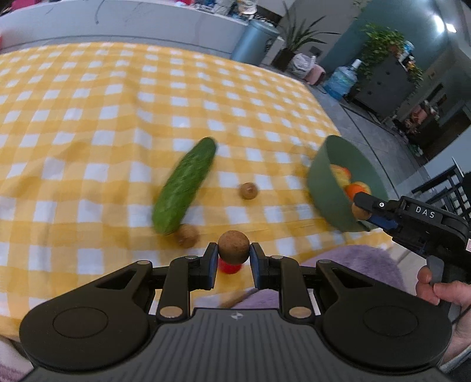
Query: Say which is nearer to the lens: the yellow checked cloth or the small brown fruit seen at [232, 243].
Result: The small brown fruit.
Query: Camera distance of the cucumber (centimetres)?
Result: 23 cm.
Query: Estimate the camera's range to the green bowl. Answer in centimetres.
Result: 32 cm.
